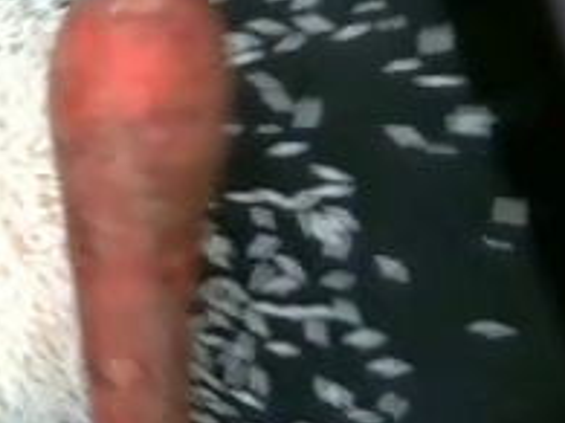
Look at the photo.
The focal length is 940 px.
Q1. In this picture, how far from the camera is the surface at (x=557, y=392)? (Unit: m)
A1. 0.243

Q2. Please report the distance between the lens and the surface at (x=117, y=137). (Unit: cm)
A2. 17.2

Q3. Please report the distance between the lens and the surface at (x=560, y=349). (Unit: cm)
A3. 23.9

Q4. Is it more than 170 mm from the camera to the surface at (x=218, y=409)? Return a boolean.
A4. true

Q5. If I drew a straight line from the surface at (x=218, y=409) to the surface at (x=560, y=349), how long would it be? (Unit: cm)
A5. 8.5

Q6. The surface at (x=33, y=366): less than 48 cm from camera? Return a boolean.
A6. true

